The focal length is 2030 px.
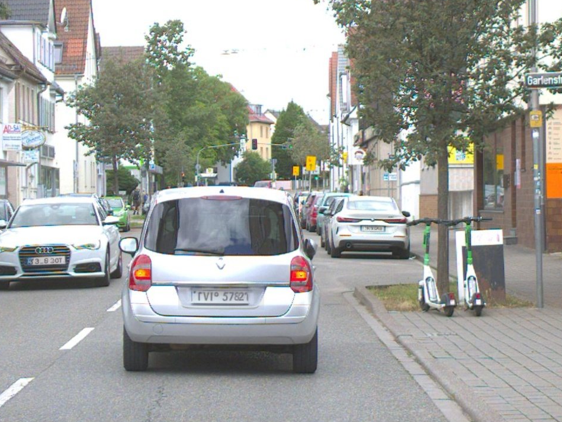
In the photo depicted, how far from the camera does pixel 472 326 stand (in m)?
24.1

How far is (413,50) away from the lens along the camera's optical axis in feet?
92.6

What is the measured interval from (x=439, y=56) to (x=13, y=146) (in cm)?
4599

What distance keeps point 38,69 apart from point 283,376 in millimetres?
63653

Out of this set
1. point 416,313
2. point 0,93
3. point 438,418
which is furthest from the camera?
point 0,93

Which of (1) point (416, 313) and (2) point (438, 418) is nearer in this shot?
(2) point (438, 418)

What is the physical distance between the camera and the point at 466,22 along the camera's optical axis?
89.7ft

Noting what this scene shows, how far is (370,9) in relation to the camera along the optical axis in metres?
28.0

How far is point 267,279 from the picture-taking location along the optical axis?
16.3m

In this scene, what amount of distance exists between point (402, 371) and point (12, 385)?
3.56 m

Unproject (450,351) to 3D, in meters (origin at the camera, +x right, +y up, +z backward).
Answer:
(1.66, -1.36, -19.85)

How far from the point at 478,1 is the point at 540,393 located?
12.5 meters

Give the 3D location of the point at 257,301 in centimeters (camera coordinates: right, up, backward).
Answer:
(-18, -72, -1626)

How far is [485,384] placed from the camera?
16.1 m

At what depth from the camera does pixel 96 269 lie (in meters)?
32.2

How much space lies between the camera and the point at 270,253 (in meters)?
16.3

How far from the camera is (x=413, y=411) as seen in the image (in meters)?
14.6

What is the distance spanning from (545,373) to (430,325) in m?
6.17

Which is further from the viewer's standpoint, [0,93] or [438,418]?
[0,93]

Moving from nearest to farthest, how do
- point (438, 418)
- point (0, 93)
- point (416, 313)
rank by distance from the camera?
point (438, 418), point (416, 313), point (0, 93)

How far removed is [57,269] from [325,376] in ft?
52.9

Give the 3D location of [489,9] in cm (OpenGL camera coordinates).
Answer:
(283, 272, -2772)
